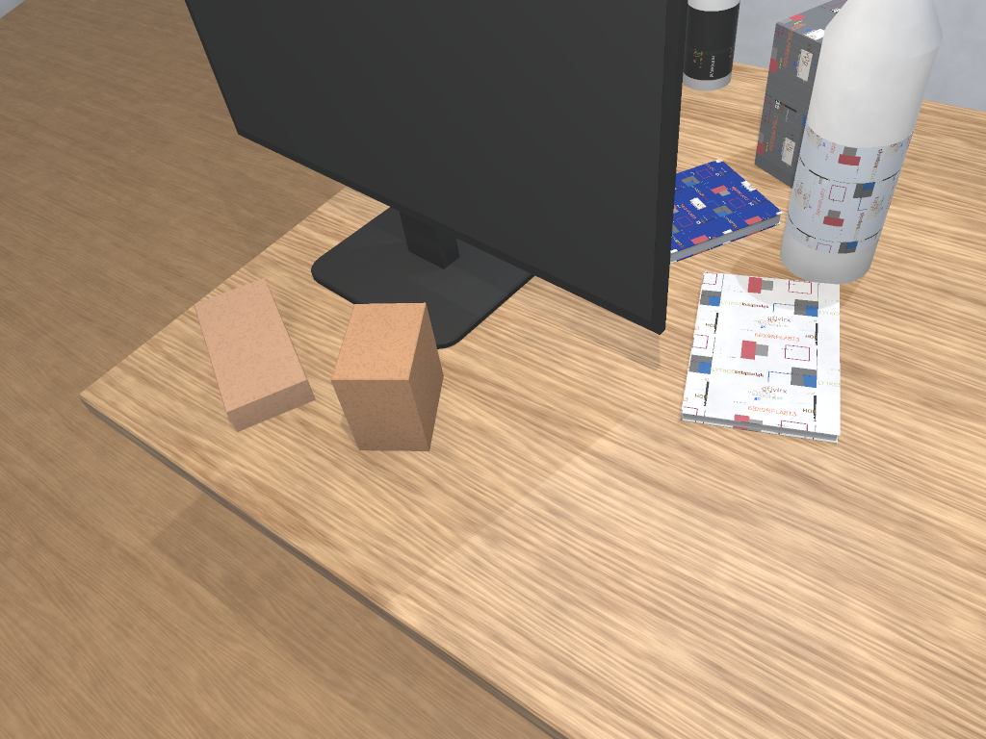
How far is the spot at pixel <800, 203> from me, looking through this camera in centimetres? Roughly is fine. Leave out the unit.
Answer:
73
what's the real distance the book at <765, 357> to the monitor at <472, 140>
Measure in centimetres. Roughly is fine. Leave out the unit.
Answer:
32
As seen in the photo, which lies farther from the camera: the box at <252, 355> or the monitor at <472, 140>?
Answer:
box
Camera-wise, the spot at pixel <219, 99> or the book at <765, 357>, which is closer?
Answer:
book at <765, 357>
